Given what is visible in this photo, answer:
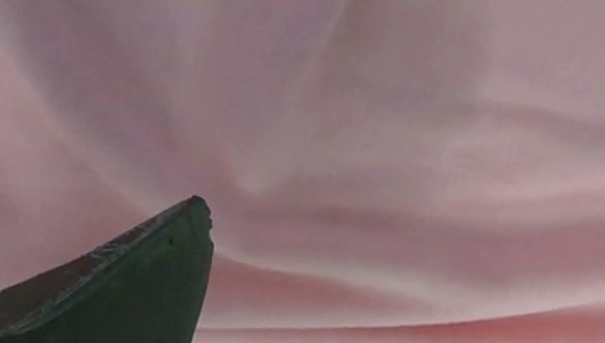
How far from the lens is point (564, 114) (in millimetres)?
191

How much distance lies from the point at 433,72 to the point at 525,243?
61 mm

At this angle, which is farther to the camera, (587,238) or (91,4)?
(587,238)

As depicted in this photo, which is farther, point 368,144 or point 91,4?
point 368,144

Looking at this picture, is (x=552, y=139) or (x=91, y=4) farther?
(x=552, y=139)

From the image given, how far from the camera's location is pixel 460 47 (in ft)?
0.58

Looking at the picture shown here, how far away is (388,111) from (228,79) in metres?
0.04

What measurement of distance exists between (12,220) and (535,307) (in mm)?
144

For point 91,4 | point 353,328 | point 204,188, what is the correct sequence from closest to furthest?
1. point 91,4
2. point 204,188
3. point 353,328

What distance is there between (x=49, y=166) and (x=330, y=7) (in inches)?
2.86

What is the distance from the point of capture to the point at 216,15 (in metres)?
0.17

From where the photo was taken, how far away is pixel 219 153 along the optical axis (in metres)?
0.18

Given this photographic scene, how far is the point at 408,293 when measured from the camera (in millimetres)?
203

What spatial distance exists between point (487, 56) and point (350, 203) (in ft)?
0.17

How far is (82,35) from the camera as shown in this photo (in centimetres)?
16.3

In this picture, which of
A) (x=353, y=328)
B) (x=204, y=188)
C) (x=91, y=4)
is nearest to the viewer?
(x=91, y=4)

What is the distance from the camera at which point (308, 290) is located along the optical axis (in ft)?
0.65

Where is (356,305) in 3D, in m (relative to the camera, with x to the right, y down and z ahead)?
(0.016, 0.037, 0.201)

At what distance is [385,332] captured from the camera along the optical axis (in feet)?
0.68

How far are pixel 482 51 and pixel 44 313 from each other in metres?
0.12

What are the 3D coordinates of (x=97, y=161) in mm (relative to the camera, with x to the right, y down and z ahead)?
(-46, -3, 174)

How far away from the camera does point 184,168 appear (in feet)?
0.58

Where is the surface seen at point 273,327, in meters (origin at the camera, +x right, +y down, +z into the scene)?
(-0.007, 0.041, 0.198)
